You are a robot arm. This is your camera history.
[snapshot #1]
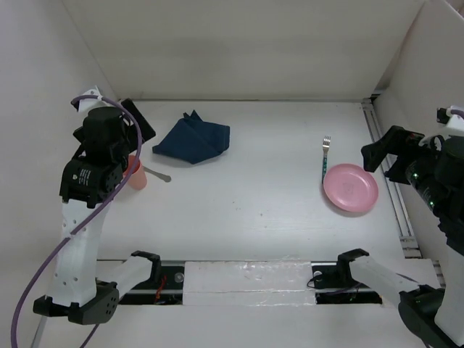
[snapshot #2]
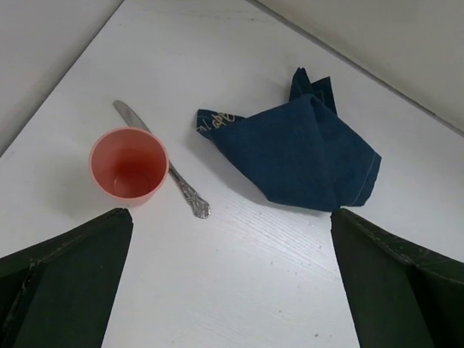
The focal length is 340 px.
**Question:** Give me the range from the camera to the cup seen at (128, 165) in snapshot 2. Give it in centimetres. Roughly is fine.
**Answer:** 48

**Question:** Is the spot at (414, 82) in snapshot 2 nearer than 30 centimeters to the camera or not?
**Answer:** no

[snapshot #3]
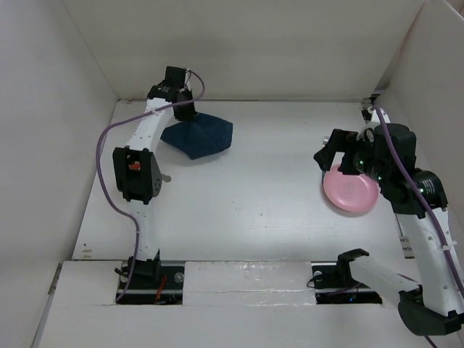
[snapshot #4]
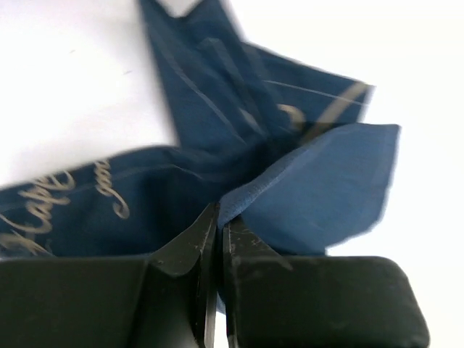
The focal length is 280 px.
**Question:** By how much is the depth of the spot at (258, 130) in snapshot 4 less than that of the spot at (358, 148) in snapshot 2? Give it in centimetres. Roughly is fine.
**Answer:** 31

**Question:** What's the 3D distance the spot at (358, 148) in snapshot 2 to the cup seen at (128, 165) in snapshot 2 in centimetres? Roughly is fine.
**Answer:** 36

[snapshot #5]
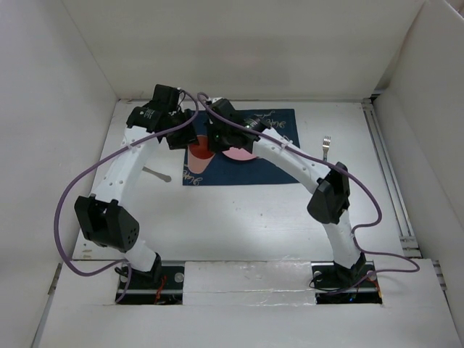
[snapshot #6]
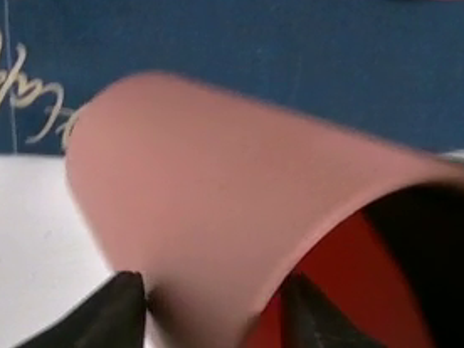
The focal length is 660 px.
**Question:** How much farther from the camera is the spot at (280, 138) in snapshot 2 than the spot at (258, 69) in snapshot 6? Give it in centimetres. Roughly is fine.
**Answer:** 13

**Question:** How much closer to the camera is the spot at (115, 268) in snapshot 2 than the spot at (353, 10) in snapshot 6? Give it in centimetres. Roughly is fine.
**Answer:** 22

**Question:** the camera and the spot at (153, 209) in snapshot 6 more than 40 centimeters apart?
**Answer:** no

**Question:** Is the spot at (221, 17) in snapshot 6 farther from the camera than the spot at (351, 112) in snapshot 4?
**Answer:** yes

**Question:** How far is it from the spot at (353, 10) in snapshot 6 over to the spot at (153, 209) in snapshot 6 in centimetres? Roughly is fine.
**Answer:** 23

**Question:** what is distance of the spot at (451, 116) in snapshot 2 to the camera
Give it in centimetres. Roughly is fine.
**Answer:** 68

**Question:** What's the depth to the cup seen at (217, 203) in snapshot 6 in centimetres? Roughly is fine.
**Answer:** 14

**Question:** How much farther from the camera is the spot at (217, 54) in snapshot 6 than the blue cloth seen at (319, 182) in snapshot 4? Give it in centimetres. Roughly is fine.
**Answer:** 11

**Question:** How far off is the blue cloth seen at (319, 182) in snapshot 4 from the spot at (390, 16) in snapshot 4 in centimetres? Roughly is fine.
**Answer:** 16

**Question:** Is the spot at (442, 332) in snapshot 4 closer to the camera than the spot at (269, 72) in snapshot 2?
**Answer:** yes

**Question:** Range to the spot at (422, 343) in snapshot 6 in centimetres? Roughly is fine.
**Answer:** 17

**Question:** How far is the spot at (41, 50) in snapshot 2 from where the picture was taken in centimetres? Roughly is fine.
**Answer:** 47

